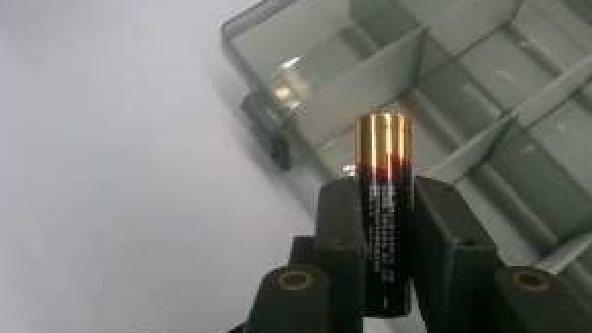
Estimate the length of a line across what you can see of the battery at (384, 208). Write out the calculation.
True size ≈ 4.4 cm
Edges: (384, 112), (384, 318)
Size in the image = 318 - 112 = 206 px
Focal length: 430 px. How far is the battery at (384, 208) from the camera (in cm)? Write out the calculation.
Depth = focal length · true size / size in the image = 430 · 4.4 / 206 = 9.2 cm
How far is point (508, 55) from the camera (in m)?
0.203
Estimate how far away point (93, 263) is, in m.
0.183
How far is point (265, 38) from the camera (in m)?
0.184
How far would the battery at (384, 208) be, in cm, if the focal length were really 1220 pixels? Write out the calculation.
Depth = focal length · true size / size in the image = 1220 · 4.4 / 206 = 26.1 cm
